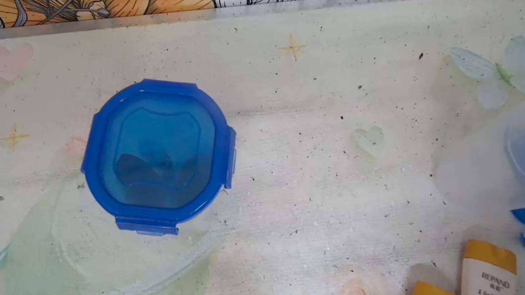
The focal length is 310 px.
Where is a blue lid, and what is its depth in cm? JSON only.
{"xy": [161, 144], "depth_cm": 18.3}
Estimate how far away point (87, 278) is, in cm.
29.3
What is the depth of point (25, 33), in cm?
38.3
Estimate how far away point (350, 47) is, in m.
0.38
